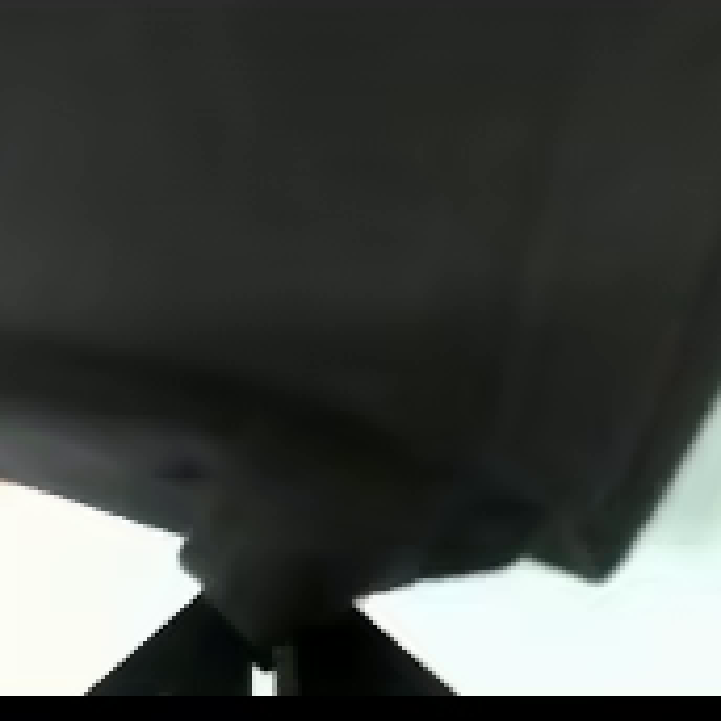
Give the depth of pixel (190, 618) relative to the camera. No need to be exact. Approximately 15 cm.
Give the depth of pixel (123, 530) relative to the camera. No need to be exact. Approximately 21 cm.
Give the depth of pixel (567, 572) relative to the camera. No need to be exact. Approximately 15 cm.
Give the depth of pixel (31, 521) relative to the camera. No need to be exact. Approximately 23 cm.
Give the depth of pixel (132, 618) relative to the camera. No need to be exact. Approximately 22 cm.
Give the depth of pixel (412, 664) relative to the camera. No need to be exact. Approximately 14 cm.
